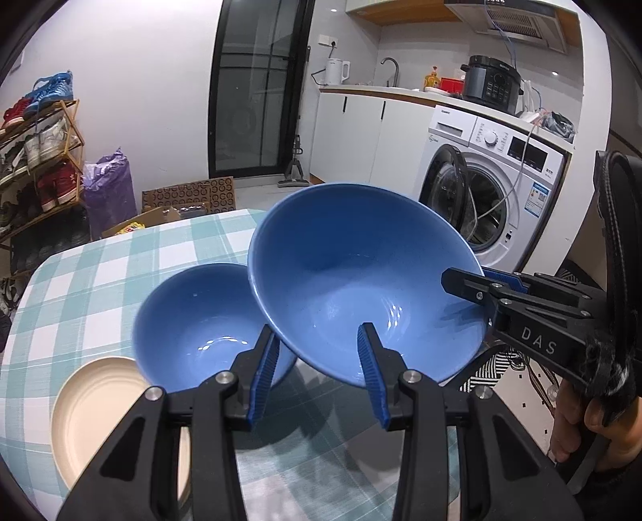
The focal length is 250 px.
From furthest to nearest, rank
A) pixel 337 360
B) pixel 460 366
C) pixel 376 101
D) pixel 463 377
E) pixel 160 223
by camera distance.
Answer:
pixel 376 101
pixel 160 223
pixel 463 377
pixel 337 360
pixel 460 366

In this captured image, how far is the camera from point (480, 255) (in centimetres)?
85.5

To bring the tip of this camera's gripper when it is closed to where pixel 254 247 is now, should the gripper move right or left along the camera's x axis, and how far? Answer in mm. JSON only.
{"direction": "left", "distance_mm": 38}

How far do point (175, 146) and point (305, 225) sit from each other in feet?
3.755

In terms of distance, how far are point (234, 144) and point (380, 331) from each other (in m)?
1.922

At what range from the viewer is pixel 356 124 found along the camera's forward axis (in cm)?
143.1

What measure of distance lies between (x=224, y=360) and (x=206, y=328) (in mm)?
45

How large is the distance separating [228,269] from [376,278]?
16.4 centimetres

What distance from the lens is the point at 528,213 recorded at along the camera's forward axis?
638 millimetres

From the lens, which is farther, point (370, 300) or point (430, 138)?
point (430, 138)

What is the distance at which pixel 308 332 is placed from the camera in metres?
0.169

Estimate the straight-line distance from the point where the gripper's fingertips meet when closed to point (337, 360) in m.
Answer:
0.045

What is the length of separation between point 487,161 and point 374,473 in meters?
0.999

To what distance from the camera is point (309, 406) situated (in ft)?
0.796

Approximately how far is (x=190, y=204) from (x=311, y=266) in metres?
1.105

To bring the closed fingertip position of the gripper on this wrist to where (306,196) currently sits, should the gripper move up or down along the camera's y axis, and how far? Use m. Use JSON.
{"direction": "up", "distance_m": 0.089}

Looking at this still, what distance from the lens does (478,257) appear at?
86.1 cm

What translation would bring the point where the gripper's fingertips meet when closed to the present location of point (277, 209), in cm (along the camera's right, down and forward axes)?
(-2.9, -7.4, 3.8)

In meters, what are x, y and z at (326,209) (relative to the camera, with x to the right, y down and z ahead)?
(0.006, -0.048, 0.202)

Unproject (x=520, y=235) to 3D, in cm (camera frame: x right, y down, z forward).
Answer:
(75.3, -11.6, 68.8)

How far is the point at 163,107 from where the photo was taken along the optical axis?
2.556ft

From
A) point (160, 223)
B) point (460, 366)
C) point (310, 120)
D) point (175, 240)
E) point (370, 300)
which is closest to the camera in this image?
point (460, 366)

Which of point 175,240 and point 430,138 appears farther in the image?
point 430,138

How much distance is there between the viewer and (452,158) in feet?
2.124

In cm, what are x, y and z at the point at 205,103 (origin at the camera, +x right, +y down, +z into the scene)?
(-53.8, -76.8, 88.5)

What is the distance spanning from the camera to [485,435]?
1.77 inches

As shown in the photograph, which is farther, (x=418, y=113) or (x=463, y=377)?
(x=418, y=113)
